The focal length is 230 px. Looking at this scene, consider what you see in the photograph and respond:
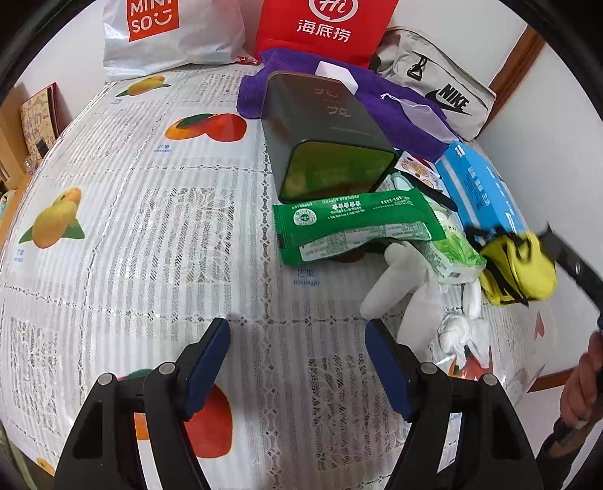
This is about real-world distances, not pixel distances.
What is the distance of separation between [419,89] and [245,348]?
1.757 ft

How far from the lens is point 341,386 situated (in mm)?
124

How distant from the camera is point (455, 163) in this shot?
0.757ft

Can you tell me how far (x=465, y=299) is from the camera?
16.9 centimetres

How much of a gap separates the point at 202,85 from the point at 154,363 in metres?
0.33

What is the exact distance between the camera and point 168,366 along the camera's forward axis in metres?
0.07

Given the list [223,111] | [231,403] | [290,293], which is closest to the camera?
[231,403]

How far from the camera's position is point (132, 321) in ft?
0.36

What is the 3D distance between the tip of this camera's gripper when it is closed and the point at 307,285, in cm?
2.6

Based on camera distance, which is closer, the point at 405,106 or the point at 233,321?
the point at 233,321

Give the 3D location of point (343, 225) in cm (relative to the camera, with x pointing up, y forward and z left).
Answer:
(2.5, 15.6, -3.2)

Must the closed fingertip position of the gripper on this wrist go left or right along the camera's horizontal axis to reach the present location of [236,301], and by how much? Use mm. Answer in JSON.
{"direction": "left", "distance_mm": 36}

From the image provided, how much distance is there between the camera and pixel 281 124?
0.449ft

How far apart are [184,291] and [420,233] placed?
0.16 meters

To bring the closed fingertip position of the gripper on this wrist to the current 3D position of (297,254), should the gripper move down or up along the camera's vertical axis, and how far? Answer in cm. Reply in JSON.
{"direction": "up", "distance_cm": 3.9}

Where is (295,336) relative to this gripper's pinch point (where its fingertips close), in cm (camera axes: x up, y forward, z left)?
(-0.9, 0.1, 0.1)

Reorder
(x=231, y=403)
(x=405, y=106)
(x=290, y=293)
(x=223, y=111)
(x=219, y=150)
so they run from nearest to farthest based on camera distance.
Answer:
(x=231, y=403)
(x=290, y=293)
(x=219, y=150)
(x=223, y=111)
(x=405, y=106)

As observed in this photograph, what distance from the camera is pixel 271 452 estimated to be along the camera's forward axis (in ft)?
0.32

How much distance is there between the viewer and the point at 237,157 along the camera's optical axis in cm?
18.0

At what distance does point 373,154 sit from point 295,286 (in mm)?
101

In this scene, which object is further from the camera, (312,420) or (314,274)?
(314,274)

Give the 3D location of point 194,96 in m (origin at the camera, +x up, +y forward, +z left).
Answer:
(0.205, 0.211, 0.128)

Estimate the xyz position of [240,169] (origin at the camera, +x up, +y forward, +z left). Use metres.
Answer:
(0.075, 0.175, 0.047)

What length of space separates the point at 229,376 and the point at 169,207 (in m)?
0.12

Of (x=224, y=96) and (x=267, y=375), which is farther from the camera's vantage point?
(x=224, y=96)

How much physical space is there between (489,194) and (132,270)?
0.34 metres
